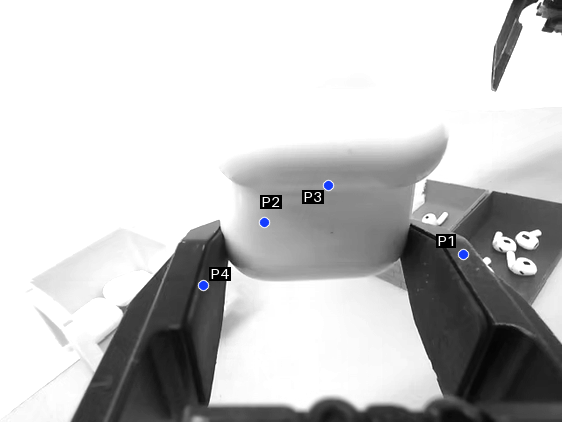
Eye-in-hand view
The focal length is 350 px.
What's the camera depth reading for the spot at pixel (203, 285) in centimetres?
6.8 cm
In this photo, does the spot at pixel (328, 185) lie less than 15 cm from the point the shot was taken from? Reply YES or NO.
YES
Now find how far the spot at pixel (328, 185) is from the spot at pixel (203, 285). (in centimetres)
3.3 cm
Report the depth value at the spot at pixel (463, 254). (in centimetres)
7.2 cm
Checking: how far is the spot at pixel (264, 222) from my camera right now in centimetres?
8.3 cm
